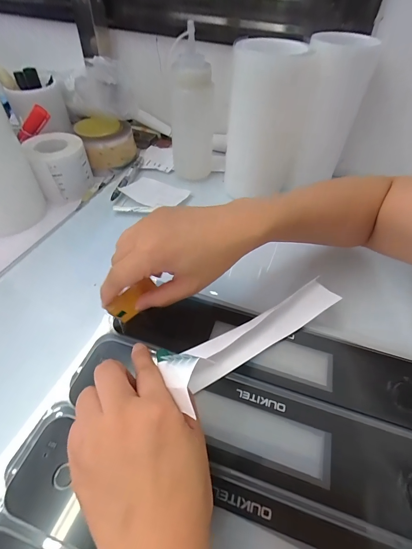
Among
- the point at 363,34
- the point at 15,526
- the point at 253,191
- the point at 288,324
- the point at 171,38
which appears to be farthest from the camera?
the point at 253,191

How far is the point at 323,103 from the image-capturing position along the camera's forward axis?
0.416m

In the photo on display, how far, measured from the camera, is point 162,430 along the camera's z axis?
0.172 meters

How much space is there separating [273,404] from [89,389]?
0.488 ft

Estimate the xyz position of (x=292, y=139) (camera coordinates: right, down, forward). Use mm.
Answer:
(162, -253, 522)

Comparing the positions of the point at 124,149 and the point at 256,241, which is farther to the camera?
the point at 124,149

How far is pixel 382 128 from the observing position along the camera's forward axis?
1.603 feet

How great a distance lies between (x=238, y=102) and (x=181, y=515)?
509 millimetres

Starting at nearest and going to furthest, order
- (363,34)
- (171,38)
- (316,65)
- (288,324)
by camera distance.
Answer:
(288,324) < (316,65) < (363,34) < (171,38)

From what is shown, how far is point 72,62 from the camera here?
1.761 ft

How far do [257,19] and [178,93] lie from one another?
0.490ft

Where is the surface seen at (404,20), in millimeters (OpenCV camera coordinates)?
(233, -299, 328)

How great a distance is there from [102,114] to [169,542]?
571 millimetres

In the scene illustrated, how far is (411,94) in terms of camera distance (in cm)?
44.1

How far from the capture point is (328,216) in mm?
284

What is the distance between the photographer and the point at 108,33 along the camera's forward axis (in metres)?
0.502

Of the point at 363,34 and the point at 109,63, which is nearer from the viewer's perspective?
the point at 363,34

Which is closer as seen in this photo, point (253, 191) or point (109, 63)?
point (109, 63)

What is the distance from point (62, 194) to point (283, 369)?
41.8cm

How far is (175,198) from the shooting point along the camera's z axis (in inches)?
18.05

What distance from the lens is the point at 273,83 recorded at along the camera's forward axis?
37.2cm

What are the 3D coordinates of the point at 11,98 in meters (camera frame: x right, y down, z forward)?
(-0.335, -0.304, 0.480)

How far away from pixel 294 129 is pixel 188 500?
0.534 meters
